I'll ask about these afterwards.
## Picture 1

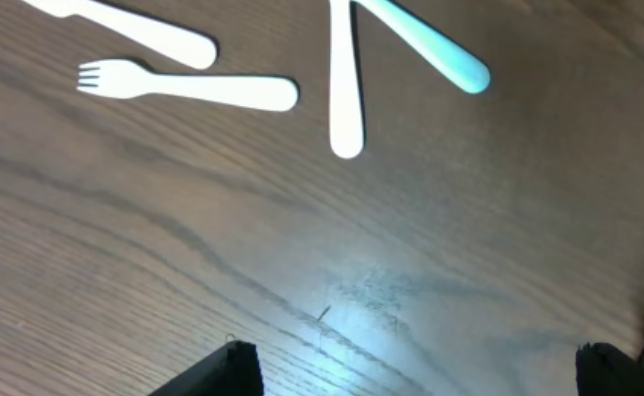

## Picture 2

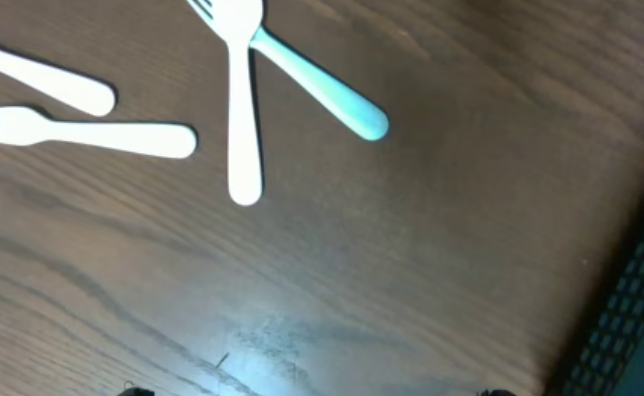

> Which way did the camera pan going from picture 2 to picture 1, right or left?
left
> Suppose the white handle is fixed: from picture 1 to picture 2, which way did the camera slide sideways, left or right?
right
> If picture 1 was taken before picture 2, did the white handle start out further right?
yes
